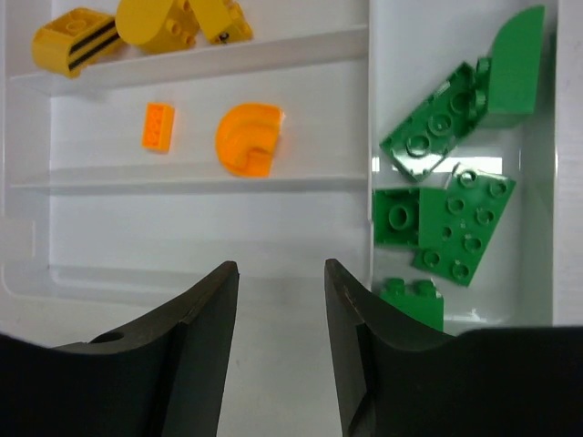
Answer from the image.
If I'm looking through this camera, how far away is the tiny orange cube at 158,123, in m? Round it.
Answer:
0.25
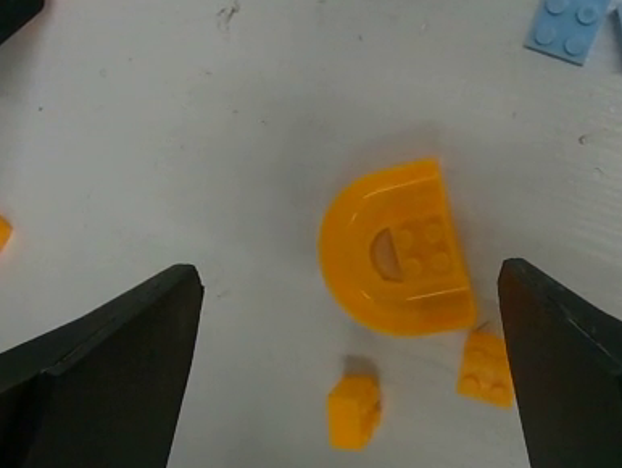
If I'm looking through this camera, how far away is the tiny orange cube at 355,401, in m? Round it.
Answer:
0.18
